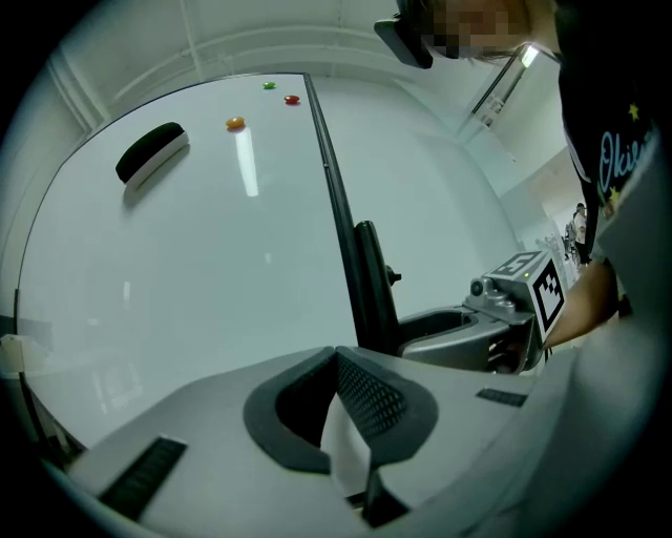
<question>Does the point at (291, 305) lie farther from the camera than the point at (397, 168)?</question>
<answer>No.</answer>
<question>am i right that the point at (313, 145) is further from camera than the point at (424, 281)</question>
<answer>Yes.</answer>
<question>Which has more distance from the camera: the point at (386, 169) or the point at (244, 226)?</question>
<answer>The point at (386, 169).</answer>
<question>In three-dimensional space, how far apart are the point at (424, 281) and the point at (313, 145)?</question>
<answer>82.3 cm.</answer>
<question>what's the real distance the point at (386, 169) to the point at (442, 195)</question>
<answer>33.5 cm.</answer>
